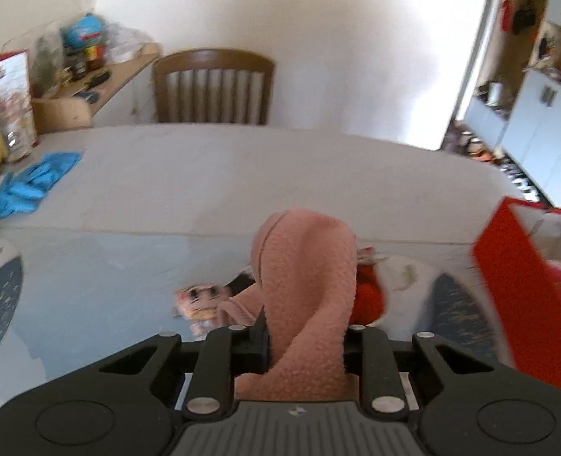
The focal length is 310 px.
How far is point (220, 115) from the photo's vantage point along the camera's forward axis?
1.170 metres

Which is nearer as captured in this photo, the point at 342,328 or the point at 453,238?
the point at 342,328

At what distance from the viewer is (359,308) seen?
26.8cm

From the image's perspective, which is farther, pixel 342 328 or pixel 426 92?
pixel 426 92

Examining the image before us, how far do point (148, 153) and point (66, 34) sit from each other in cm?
82.6

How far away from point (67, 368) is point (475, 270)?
51.5cm

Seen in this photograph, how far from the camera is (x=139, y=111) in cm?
91.1

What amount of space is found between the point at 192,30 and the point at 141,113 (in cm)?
38.5

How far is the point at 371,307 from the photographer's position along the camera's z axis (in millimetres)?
269

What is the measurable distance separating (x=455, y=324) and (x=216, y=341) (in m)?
0.327

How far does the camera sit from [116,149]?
52.0 cm

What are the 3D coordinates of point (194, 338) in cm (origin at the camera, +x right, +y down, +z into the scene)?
(-8.5, 10.7, 28.6)

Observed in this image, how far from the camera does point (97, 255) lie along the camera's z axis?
34.6 centimetres

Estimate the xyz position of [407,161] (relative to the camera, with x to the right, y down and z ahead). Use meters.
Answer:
(0.245, -0.130, 0.566)

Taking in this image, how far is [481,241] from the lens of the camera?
376mm

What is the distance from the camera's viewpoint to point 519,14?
1.721 m

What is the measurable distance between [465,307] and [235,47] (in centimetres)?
113.4

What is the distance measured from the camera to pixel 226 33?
1007mm

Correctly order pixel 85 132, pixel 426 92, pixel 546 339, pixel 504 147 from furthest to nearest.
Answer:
pixel 504 147, pixel 426 92, pixel 85 132, pixel 546 339

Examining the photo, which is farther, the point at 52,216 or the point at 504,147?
the point at 504,147

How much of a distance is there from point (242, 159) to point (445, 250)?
351 mm

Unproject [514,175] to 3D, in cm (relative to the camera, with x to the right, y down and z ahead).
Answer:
(185.1, -43.7, 197.3)

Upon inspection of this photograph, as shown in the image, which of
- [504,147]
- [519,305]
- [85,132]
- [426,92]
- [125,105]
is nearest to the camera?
[519,305]
